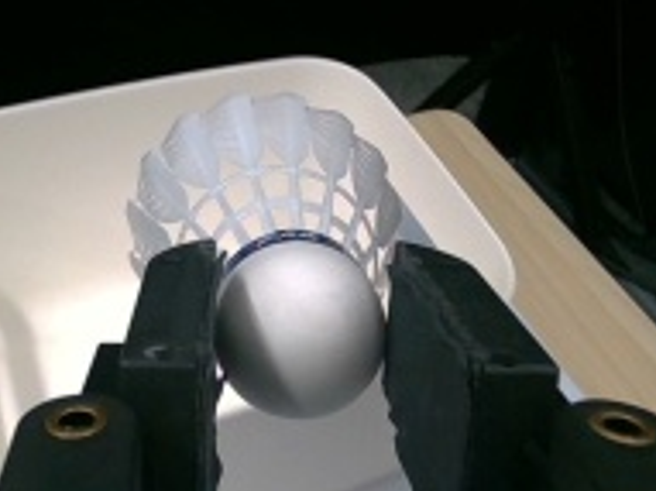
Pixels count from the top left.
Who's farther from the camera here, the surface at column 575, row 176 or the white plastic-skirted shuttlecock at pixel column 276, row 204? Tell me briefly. The farther one is the surface at column 575, row 176.
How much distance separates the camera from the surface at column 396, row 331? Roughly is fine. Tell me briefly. Close to 4 inches.
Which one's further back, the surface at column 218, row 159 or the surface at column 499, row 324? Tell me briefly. The surface at column 218, row 159, by depth.
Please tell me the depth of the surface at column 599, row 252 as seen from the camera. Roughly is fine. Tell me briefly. Estimated at 61 inches.
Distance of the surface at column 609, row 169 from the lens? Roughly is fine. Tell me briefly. Estimated at 60 inches.
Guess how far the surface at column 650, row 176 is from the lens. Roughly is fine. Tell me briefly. The depth is 58 inches.
